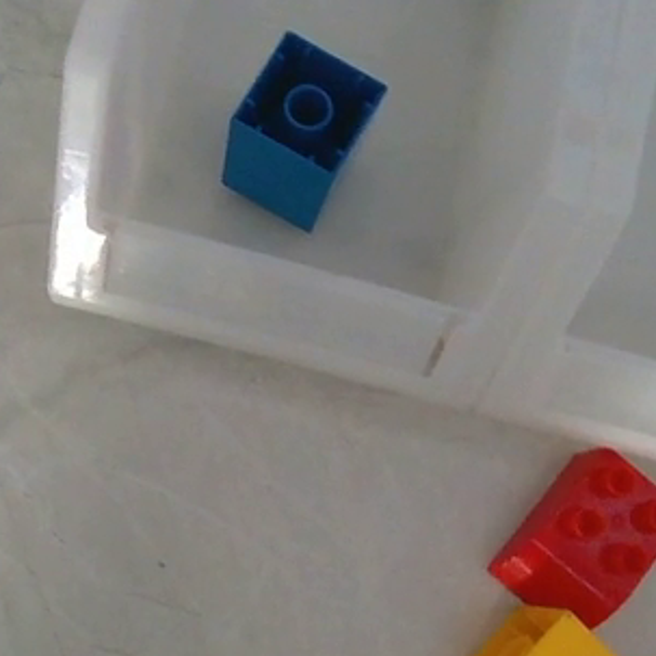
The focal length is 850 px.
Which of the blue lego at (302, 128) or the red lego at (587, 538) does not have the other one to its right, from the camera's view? the red lego
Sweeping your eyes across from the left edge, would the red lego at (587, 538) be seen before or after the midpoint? after
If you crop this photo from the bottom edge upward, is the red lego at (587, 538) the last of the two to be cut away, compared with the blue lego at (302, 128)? no
